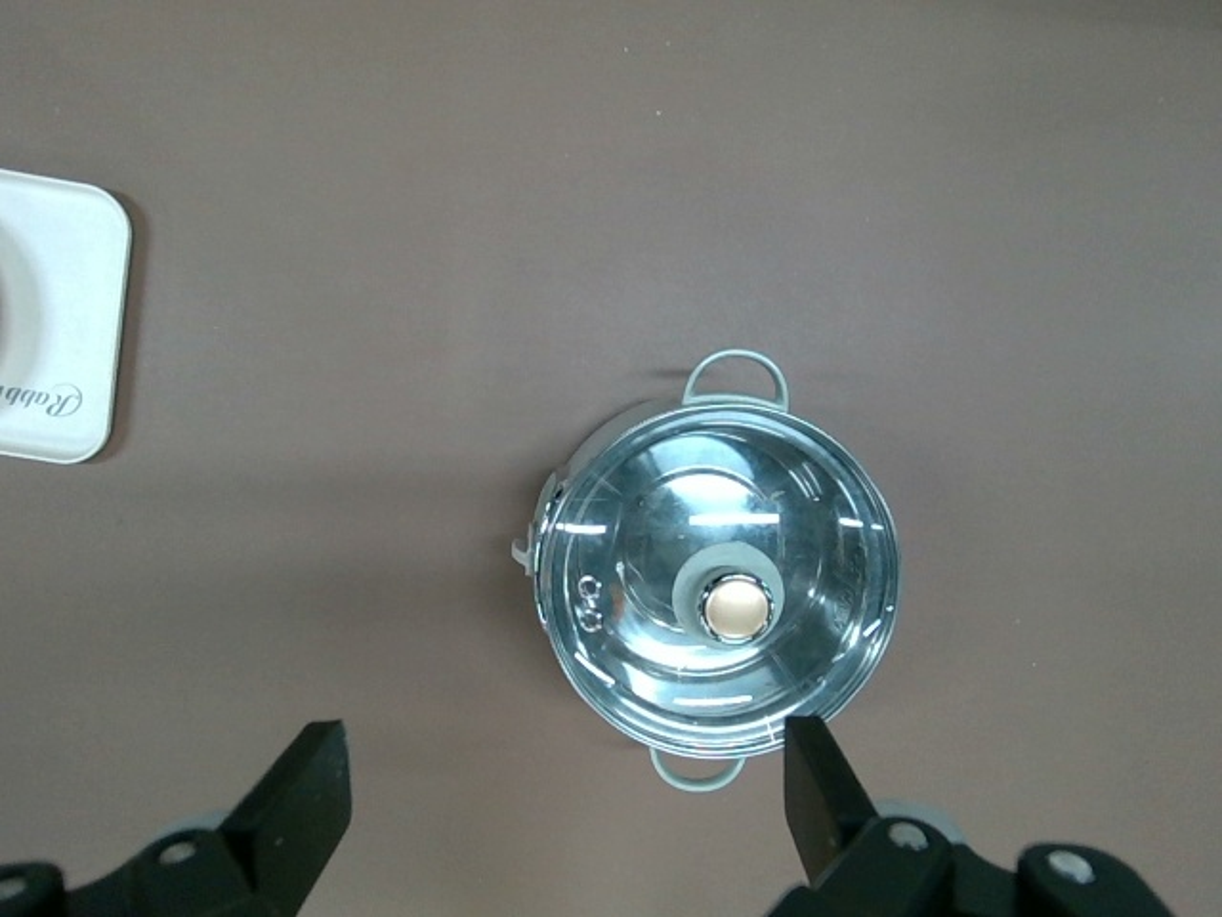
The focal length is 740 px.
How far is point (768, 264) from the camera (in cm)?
60.2
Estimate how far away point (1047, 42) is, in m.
0.593
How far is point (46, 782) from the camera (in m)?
0.621
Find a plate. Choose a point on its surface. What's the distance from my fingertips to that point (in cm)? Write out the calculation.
Where the fingertips would meet: pixel (567, 730), depth ≈ 16.4 cm
Plate: pixel (65, 234), depth ≈ 57.4 cm
Ahead = object depth − fingertip depth = 57.4 − 16.4 = 41.0 cm
Right of the fingertips ≈ -42.0 cm
Down from the fingertips ≈ -23.8 cm
Straight-line distance = √(ahead² + right² + down²) = √(41.0² + (-42.0)² + (-23.8)²) = 63.3 cm
